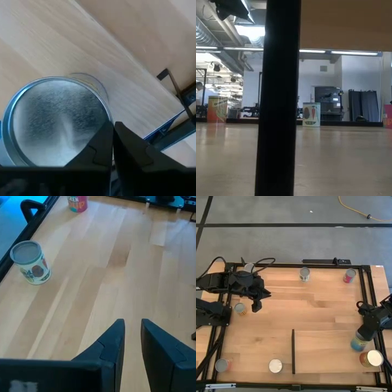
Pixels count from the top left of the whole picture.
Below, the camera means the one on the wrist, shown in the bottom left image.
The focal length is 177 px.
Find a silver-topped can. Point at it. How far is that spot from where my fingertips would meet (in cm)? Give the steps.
Where the fingertips would meet: at (132, 326), depth ~ 11.0 cm
Silver-topped can: at (31, 262), depth ~ 37.4 cm
Ahead = object depth - fingertip depth = 37.4 - 11.0 = 26.4 cm
Right of the fingertips ~ -18.9 cm
Down from the fingertips ~ -9.0 cm
Distance = sqrt(ahead**2 + right**2 + down**2) = sqrt(26.4**2 + (-18.9)**2 + (-9.0)**2) = 33.7 cm
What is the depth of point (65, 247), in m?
0.50
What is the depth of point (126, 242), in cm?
52.3
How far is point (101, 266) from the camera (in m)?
0.47
